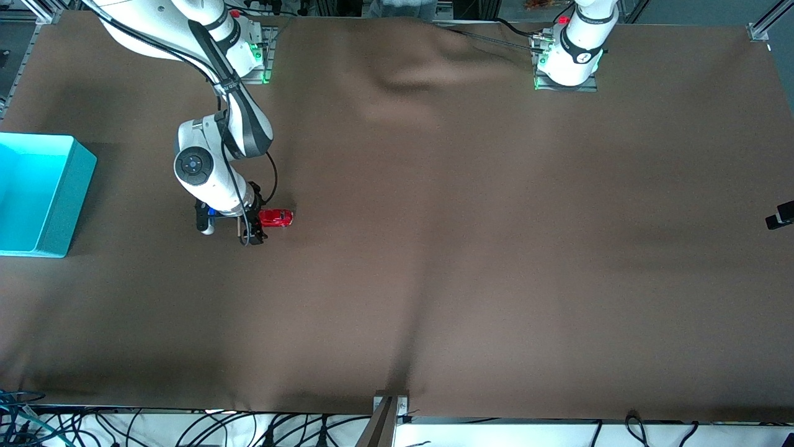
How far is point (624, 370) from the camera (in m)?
0.985
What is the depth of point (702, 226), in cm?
110.4
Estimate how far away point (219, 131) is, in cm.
76.1
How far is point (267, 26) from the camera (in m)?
1.314
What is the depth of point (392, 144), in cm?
118.5
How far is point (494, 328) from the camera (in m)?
1.016
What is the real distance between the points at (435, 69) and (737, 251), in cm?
98.0
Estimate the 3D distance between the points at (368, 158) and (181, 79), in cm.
64.4
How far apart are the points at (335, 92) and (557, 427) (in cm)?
108.5
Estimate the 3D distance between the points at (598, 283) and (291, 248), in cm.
81.4
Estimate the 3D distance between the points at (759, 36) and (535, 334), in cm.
125.9
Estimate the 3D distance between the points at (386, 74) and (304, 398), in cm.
94.1
